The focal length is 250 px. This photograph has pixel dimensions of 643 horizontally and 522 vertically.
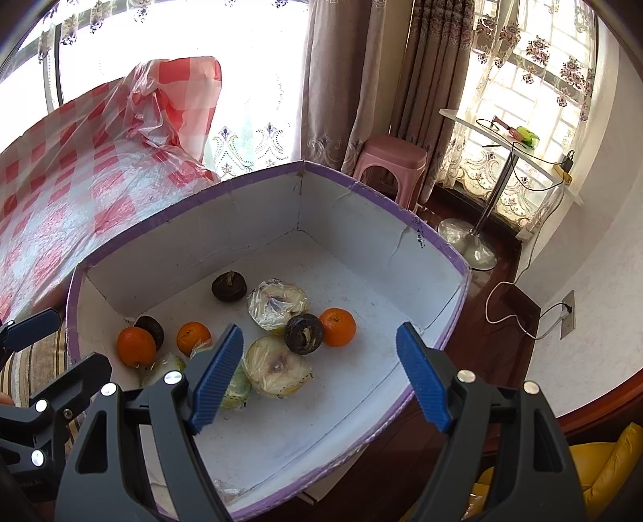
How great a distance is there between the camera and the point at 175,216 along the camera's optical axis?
0.726ft

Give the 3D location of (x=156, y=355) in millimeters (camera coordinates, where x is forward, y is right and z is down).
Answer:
(218, -182, 100)

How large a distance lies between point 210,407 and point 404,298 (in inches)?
9.99

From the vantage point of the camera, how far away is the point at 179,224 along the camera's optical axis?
23.0 cm

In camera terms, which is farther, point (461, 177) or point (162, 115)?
point (461, 177)

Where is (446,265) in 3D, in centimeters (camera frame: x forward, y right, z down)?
(21.9, 12.2, 0.1)

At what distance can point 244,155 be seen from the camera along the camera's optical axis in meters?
1.02

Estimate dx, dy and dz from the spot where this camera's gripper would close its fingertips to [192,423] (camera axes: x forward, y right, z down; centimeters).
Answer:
(-7.4, -3.9, 1.1)

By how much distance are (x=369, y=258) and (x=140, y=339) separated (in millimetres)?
272

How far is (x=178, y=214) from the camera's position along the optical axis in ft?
0.73

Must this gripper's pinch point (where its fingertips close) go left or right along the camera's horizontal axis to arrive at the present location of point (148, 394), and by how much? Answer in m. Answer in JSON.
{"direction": "left", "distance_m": 0.057}

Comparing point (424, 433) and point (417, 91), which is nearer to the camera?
point (424, 433)

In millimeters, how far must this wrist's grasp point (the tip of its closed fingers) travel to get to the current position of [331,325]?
114

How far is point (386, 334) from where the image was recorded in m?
0.27

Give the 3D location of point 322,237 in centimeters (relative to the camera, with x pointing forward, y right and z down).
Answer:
(34.5, 0.3, -3.8)

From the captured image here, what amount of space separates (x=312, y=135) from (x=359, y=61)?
393 millimetres

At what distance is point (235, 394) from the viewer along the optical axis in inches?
7.11

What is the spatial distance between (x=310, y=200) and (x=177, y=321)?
0.23m

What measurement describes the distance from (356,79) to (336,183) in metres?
0.80

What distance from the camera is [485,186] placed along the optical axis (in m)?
1.32

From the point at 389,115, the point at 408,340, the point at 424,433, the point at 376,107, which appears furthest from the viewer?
the point at 389,115

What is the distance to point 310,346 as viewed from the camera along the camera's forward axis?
0.22m

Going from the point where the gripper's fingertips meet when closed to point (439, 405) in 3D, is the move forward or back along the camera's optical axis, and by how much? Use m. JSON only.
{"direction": "back", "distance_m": 0.065}

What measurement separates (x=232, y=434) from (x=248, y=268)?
0.20m

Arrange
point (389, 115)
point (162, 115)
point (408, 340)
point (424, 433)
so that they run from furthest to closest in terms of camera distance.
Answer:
point (389, 115)
point (424, 433)
point (162, 115)
point (408, 340)

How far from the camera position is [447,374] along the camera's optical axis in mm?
73

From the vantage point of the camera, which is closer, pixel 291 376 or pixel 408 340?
pixel 408 340
